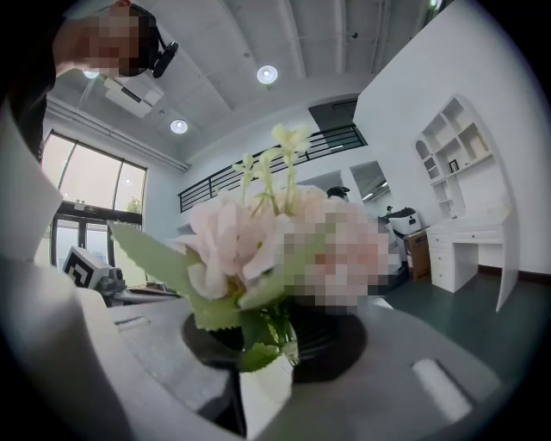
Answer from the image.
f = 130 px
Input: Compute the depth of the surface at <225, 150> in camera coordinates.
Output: 13.3 feet
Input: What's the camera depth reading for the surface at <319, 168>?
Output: 9.7 feet
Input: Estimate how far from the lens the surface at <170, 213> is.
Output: 12.8 feet
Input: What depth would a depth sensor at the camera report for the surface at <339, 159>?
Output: 9.4 feet
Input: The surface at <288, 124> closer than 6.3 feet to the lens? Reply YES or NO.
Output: NO
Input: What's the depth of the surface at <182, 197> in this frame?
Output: 14.4 feet
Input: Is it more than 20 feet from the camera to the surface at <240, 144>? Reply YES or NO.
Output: NO
